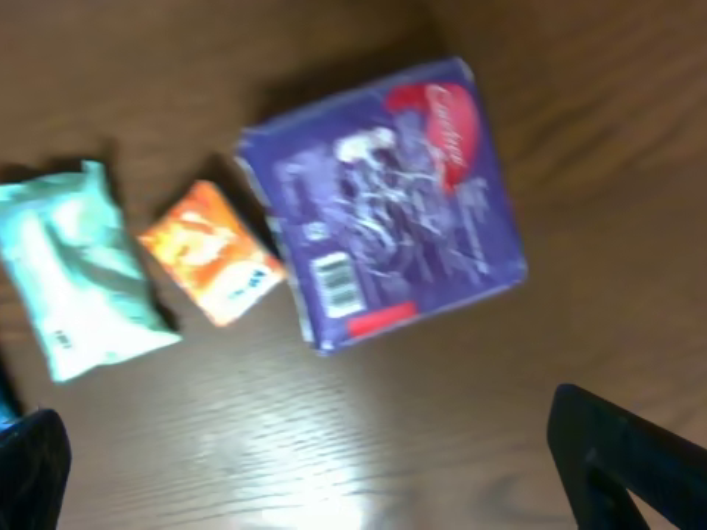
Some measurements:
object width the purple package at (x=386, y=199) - 0.121 metres.
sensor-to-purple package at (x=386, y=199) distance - 0.244 metres.
